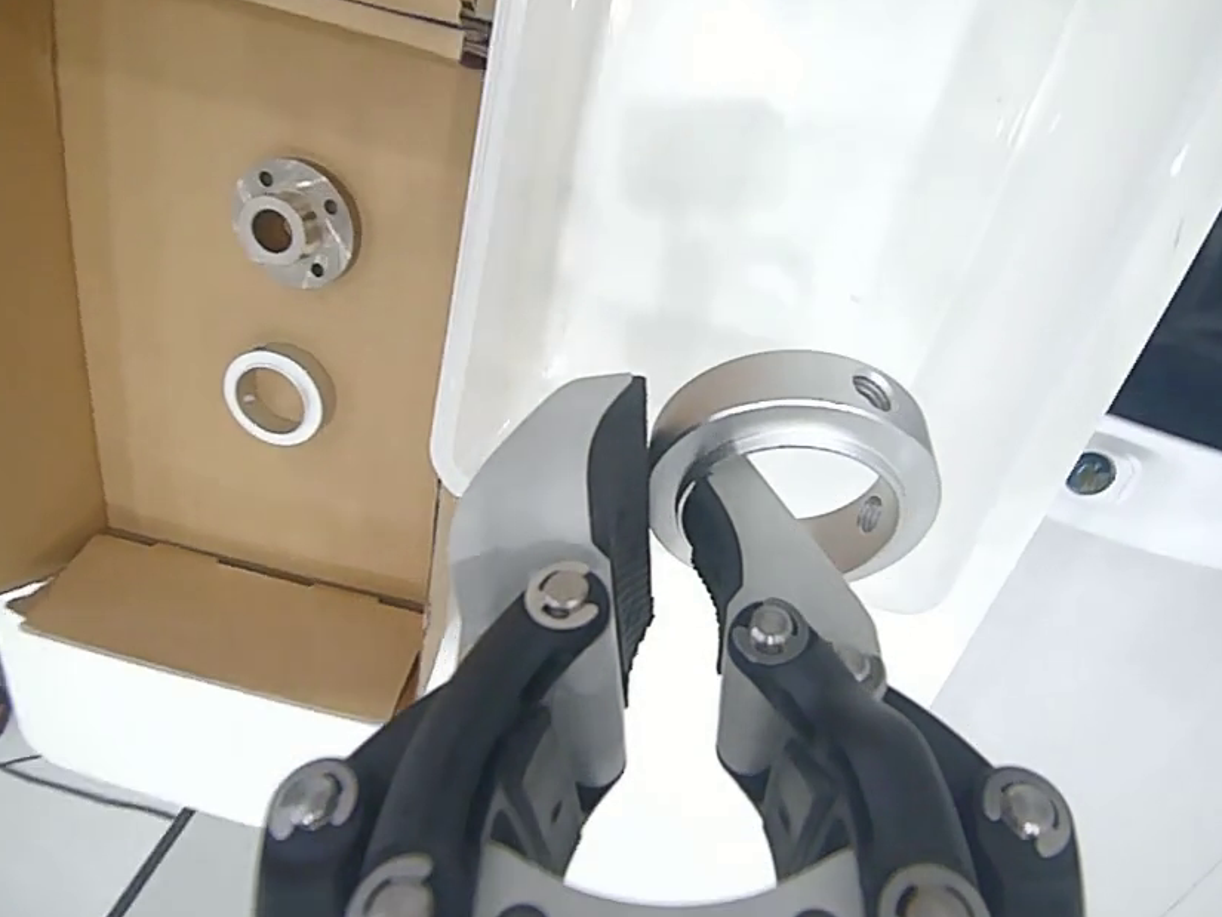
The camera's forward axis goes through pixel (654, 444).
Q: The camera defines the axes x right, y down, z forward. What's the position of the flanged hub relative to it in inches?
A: (-6.2, -3.7, 11.6)
